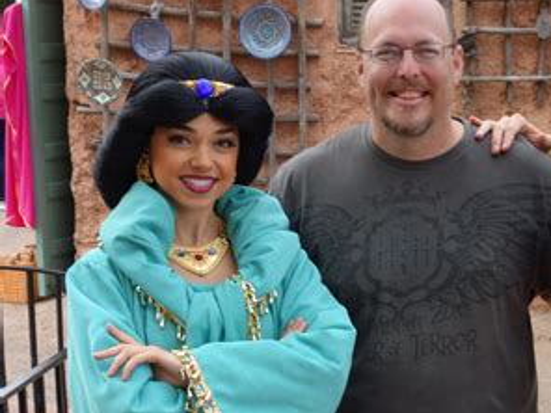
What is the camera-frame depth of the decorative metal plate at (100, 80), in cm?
907.8
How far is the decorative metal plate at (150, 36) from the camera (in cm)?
900.0
